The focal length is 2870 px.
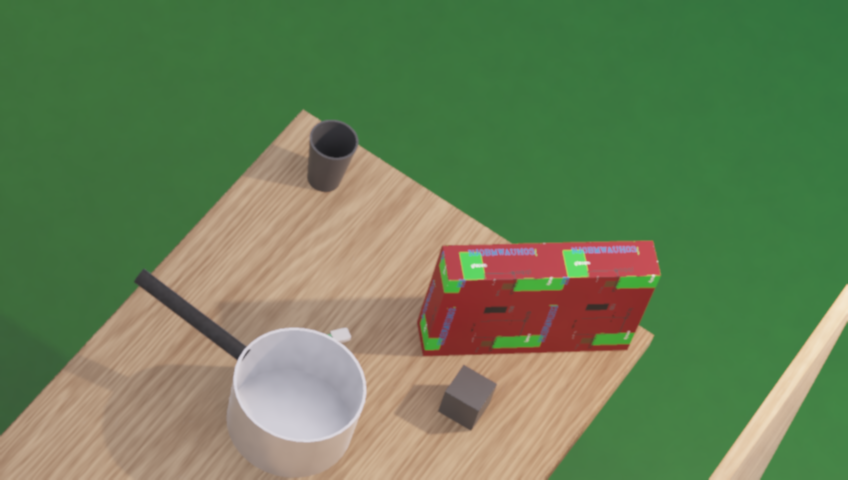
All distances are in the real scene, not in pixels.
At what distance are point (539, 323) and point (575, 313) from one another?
0.163ft

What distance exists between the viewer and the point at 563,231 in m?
4.743

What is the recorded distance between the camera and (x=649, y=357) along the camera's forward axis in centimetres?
463.0

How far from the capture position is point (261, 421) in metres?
3.711

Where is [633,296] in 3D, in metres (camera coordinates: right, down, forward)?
(0.276, 0.074, 3.769)

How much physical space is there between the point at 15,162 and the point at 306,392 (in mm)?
1060

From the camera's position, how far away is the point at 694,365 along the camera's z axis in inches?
182.58

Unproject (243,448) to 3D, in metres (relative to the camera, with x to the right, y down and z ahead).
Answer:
(-0.231, 0.267, 3.667)

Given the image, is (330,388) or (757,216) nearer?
(330,388)

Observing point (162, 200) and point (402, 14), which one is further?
point (402, 14)

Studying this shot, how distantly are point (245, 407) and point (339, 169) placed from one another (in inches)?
14.83

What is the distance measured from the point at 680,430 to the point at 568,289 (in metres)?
0.891

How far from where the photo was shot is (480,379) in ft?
12.310

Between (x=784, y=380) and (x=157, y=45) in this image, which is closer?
(x=784, y=380)

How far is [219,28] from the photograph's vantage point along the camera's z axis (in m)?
4.855

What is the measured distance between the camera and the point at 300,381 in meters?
3.756

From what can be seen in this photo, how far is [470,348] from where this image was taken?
381.8 cm
